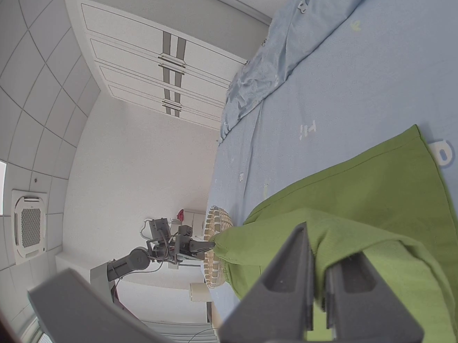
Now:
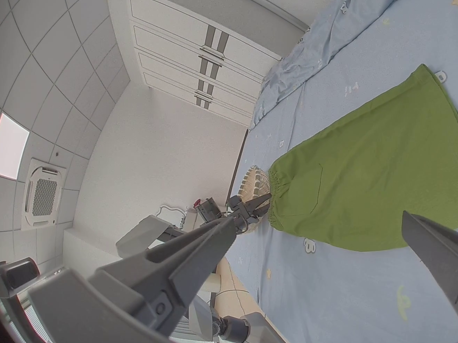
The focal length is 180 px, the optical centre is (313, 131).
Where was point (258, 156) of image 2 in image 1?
[224, 182]
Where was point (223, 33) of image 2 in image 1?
[180, 39]
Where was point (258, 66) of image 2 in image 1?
[222, 70]
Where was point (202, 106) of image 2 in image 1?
[173, 115]
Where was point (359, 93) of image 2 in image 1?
[317, 141]
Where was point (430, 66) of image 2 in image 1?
[426, 126]
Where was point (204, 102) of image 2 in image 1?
[173, 111]
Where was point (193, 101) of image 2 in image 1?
[163, 110]
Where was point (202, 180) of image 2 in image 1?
[183, 189]
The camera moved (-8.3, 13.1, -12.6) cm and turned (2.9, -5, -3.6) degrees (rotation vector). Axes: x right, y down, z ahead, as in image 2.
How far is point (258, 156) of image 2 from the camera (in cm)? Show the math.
Same point in image 1: (224, 182)
Lens distortion: too large to triangulate
Depth ≈ 98.8 cm
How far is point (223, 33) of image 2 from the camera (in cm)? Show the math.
Same point in image 1: (180, 39)
Lens distortion: too large to triangulate
Depth ≈ 122.6 cm
